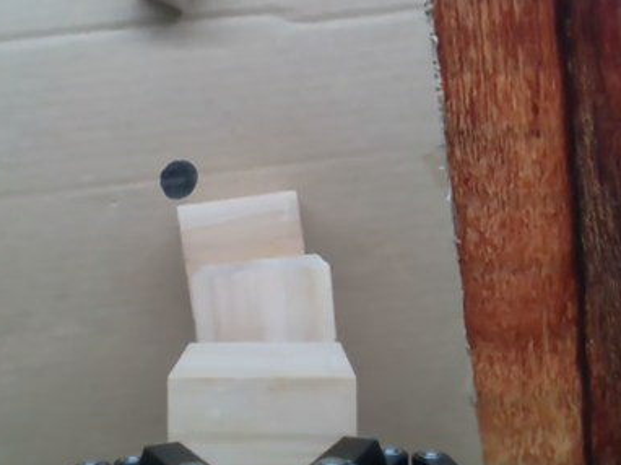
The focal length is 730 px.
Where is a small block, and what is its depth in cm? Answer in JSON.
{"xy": [234, 230], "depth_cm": 36.4}
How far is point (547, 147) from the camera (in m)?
0.43
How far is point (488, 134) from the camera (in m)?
0.43
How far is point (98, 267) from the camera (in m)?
0.42
